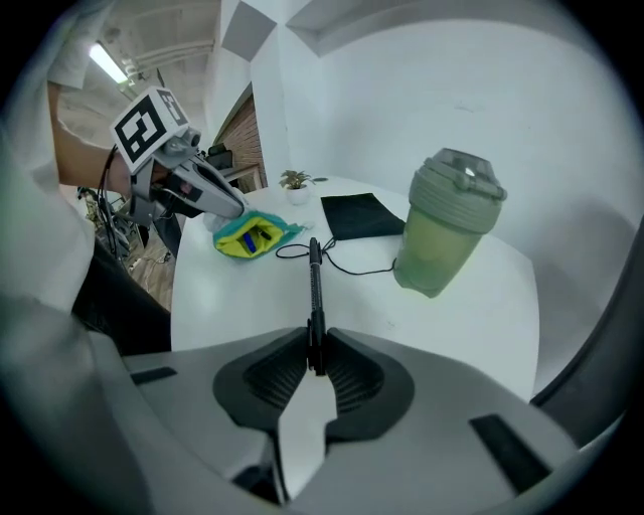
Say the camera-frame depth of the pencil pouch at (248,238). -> About 0.216 meters from the camera.
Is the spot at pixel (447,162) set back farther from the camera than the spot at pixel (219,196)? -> Nope.
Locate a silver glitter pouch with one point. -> There isn't a silver glitter pouch in this view.
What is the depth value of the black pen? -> Close to 0.143 meters.
